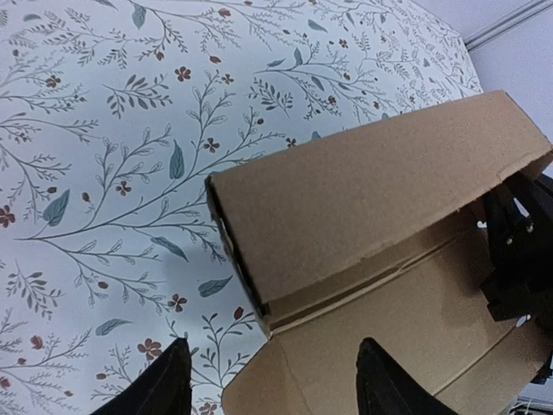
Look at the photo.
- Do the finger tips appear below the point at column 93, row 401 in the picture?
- no
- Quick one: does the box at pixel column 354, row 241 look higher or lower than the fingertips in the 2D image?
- higher
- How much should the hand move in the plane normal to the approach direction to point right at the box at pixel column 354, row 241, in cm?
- 2.5 cm to the right, 3.9 cm up
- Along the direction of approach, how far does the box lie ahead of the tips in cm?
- 1.4 cm
